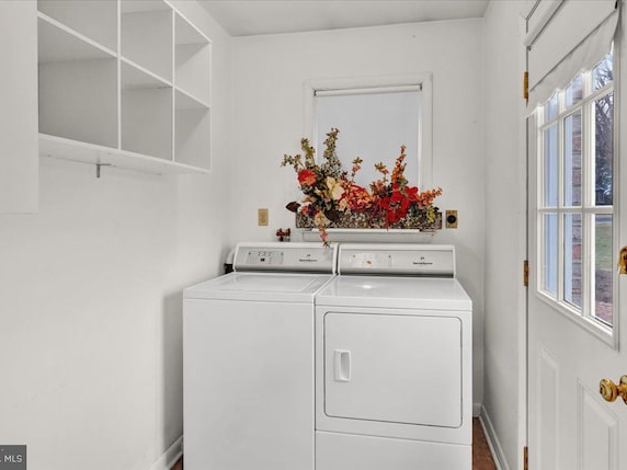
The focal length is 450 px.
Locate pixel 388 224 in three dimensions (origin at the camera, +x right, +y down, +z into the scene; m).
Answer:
(0.41, -0.06, 2.45)

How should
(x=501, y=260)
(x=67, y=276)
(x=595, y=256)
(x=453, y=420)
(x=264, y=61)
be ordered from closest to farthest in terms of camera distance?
(x=595, y=256) → (x=67, y=276) → (x=453, y=420) → (x=501, y=260) → (x=264, y=61)

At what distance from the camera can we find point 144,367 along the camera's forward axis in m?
2.01

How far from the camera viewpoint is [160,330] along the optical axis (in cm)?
214

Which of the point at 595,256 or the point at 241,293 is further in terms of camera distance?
the point at 241,293

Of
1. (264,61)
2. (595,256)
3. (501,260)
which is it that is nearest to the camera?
(595,256)

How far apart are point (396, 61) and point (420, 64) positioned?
0.49ft

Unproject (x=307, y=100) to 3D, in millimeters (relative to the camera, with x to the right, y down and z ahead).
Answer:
(-41, -874, 2894)

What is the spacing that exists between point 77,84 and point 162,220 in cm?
89

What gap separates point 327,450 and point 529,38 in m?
1.82

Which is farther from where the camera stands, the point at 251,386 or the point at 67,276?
the point at 251,386

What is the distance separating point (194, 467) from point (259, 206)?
156 cm

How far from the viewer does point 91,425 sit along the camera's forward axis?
5.45 feet

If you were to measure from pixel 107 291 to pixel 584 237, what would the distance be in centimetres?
165

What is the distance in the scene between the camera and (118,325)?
182 cm

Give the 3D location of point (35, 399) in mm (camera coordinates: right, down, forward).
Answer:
(-885, 523, 1398)

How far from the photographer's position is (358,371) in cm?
193

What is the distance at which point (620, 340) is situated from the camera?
3.26ft

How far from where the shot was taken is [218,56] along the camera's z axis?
277 cm

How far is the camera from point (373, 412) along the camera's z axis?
1.92 metres

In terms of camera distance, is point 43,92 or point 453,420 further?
point 453,420

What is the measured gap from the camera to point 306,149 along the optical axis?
234cm

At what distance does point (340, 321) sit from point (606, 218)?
112 centimetres
